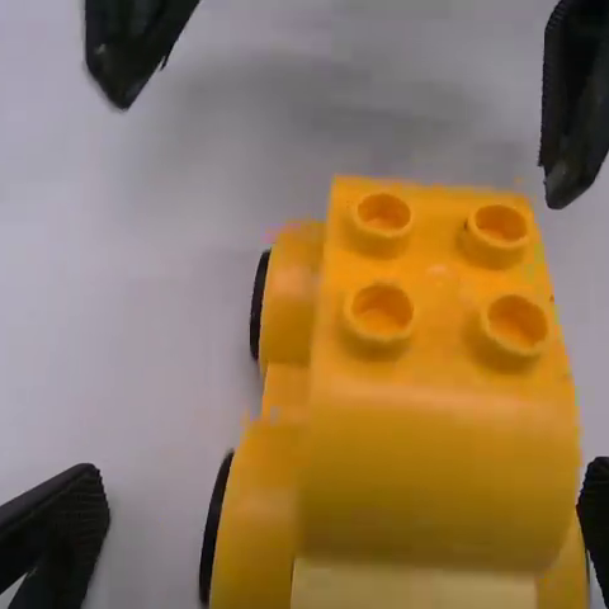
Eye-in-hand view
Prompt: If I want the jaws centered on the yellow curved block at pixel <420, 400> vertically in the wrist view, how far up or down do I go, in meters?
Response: 0.034 up

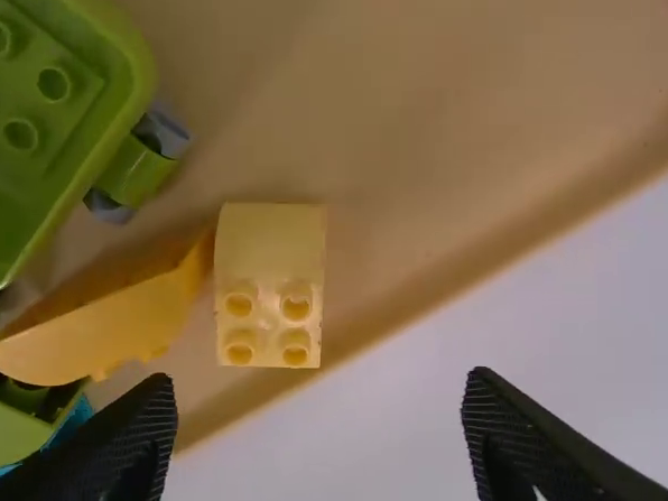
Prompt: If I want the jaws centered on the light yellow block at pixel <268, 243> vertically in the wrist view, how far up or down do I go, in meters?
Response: 0.015 up

